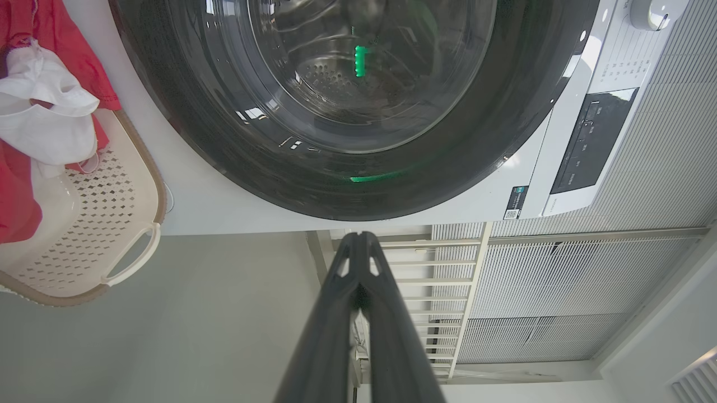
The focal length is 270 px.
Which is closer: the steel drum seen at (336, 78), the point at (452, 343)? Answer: The steel drum seen at (336, 78) is closer to the camera.
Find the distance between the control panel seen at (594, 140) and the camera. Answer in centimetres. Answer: 46.4 cm or so.
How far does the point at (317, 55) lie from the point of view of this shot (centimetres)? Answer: I'd say 37.8 cm.
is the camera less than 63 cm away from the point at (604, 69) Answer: Yep
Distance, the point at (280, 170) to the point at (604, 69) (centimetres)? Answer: It comes to 52.5 cm.
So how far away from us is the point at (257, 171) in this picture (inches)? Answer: 15.8 in or so.
